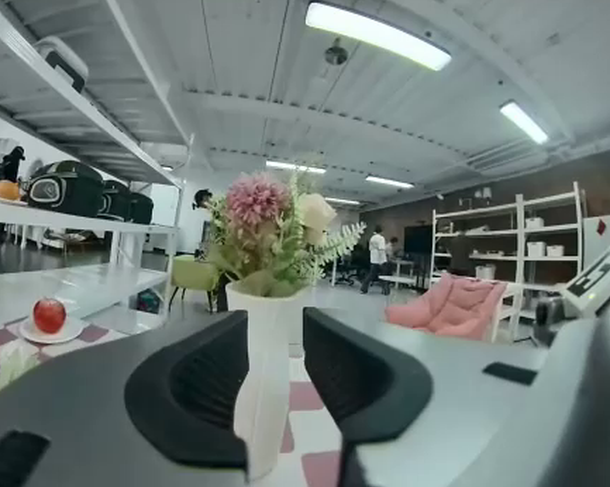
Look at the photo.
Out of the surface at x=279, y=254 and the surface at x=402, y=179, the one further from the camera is the surface at x=402, y=179.
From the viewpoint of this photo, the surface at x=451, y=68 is 158 centimetres away.
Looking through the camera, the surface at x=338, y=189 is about 521 centimetres away.
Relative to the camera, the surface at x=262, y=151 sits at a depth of 419 centimetres.
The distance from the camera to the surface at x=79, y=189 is 60 centimetres.
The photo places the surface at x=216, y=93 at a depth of 223 centimetres.
